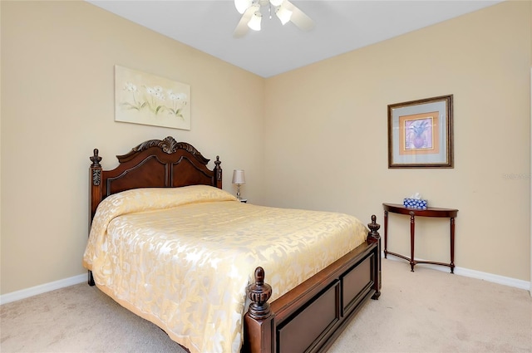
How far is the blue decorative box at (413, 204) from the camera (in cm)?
306.2
